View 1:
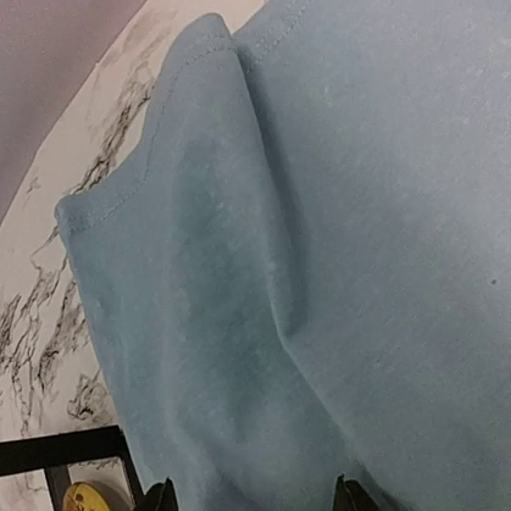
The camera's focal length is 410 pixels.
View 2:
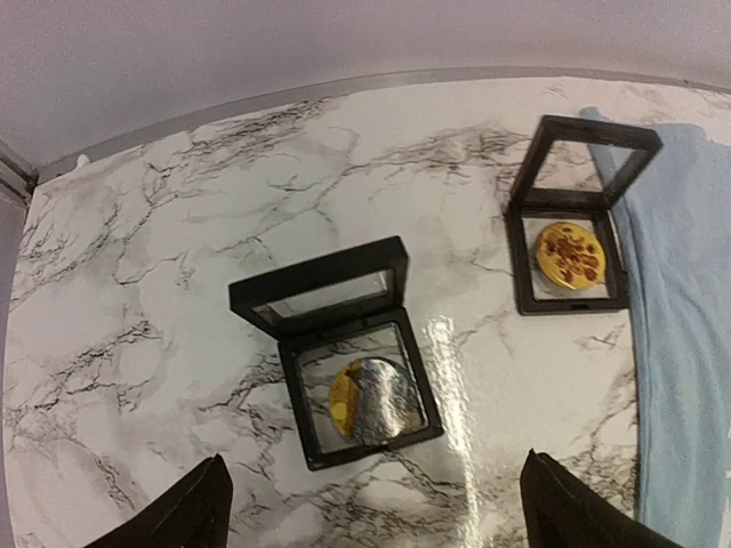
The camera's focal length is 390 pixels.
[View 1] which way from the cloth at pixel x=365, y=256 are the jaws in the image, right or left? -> Left
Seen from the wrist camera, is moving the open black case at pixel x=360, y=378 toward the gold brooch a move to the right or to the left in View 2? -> Right
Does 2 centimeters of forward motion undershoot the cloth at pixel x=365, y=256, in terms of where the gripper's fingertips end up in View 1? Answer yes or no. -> Yes
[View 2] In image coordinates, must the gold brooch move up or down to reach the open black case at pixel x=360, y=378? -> Down
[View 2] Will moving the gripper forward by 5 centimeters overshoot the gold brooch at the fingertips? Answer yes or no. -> No
